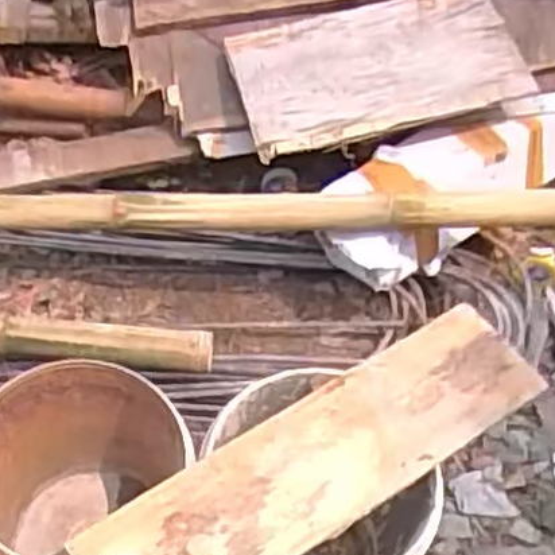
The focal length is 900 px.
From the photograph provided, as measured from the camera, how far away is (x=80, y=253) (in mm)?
1714

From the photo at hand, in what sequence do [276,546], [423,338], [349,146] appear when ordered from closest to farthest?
[276,546]
[423,338]
[349,146]

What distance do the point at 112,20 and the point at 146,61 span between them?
14.8 centimetres

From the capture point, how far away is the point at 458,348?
124.6cm

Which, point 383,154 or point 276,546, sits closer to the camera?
point 276,546

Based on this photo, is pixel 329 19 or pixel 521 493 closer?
pixel 521 493

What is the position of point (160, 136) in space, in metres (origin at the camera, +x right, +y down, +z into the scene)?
(-0.227, -0.269, 1.770)

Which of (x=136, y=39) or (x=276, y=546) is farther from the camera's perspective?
(x=136, y=39)

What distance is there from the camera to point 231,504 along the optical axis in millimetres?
1096

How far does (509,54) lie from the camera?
166.6 centimetres

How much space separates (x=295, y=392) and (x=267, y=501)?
0.613ft

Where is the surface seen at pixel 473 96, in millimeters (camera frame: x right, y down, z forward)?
(323, -298, 1622)

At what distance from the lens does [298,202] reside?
1.524 m

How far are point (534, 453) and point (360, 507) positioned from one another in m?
0.560

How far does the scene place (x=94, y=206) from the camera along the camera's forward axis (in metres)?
1.552

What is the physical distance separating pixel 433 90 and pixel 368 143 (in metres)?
0.134

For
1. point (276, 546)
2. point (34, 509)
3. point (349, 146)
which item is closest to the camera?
point (276, 546)

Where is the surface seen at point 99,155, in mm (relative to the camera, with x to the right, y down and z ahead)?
(-355, -241, 1802)

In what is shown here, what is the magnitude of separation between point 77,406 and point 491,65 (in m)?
0.925

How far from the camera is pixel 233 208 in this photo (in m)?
1.535

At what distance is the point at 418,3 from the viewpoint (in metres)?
1.773

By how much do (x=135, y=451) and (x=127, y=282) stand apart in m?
0.474

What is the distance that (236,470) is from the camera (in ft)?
3.677
